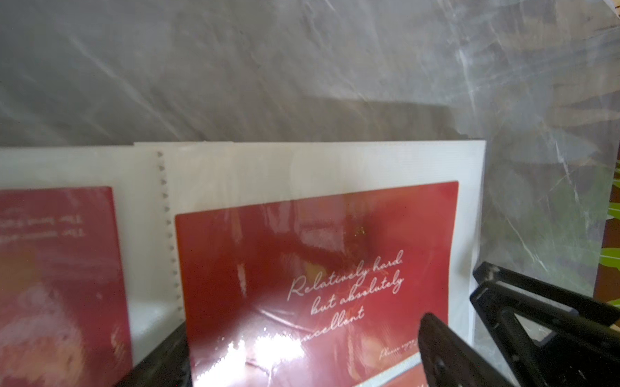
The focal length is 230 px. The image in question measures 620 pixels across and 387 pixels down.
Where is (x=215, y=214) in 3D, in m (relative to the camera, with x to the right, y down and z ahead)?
(-0.036, 0.008, 0.091)

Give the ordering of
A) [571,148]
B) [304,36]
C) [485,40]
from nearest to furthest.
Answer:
[304,36]
[485,40]
[571,148]

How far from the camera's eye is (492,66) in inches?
7.08

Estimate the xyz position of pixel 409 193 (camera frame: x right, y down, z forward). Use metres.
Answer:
(0.058, 0.000, 0.135)

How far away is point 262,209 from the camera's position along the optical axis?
9.9cm

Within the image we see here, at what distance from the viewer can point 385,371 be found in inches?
5.38

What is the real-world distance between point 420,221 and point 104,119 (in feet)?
0.508

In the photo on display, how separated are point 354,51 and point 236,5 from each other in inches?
2.39

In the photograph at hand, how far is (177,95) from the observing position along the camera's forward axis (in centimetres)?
9.2

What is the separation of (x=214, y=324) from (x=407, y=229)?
10.8 centimetres

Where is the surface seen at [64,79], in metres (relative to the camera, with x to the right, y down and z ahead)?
(-0.081, -0.035, 0.078)

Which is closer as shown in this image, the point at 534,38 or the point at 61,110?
the point at 61,110

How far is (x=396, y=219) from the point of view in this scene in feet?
0.430

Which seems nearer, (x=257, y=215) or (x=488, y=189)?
(x=257, y=215)

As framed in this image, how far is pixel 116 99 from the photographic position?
0.084 m

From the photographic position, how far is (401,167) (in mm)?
137

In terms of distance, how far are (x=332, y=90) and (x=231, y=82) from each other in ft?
0.164

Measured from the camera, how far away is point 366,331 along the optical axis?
12.7 cm

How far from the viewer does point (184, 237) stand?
0.087m

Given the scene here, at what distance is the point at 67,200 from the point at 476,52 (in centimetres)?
24.1

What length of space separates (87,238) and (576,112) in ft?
1.381

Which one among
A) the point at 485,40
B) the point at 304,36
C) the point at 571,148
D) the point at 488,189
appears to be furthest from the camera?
the point at 571,148

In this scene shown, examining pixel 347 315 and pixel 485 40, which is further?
pixel 485 40
